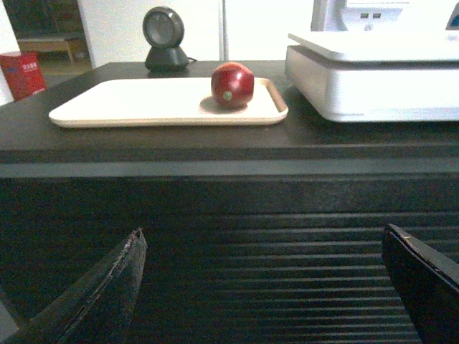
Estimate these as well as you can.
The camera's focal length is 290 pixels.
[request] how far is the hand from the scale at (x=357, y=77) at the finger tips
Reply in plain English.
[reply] Something like 0.255 m.
